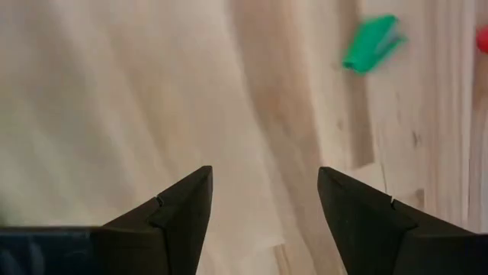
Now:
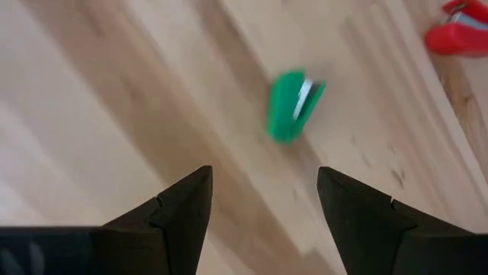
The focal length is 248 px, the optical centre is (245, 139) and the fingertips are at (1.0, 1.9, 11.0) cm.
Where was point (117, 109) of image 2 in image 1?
out of view
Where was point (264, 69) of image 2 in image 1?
[360, 9]
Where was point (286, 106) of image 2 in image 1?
[369, 43]
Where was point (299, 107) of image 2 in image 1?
[381, 46]
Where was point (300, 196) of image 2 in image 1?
[342, 127]
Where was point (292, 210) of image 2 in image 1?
[332, 137]
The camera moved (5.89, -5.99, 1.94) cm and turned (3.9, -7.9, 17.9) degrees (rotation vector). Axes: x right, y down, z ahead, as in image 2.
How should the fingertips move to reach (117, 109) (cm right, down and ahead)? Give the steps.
Same point in image 1: out of view, so can't triangulate
Estimated depth ≈ 14.1 cm
Right of the camera = (x - centre x) * depth / focal length = (117 - 245) * 14.1 / 248 = -7.3 cm
Down from the camera = (y - centre y) * depth / focal length = (109 - 139) * 14.1 / 248 = -1.7 cm
Offset = (right, down, depth) - fingertips = (-7.3, -1.7, 14.1) - (1.0, 1.9, 11.0) = (-8.3, -3.6, 3.1) cm
Between the fingers? no
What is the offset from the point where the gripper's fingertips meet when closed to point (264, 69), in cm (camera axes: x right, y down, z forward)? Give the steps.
Same point in image 1: (360, 9)
Lens distortion: small
Corrected for the turn = (360, 9) rotated by (-3.9, 7.9, -17.9) degrees = (353, -12)
Shift in x = 353 - 264 = 89 px
Pixels from centre = 353 - 245 = 108 px
Depth = (focal length * move right - pixels from centre * move ahead) / shift = (248 * 5.89 - 108 * 1.94) / 89 = (1460.72 - 209.52) / 89 = 1251.2 / 89 = 14.1 cm
Right of the camera = (x - centre x) * depth / focal length = (264 - 245) * 14.1 / 248 = 1.1 cm
Down from the camera = (y - centre y) * depth / focal length = (69 - 139) * 14.1 / 248 = -4.0 cm
Offset = (right, down, depth) - fingertips = (1.1, -4.0, 14.1) - (1.0, 1.9, 11.0) = (0.1, -5.9, 3.1) cm
Between the fingers? no
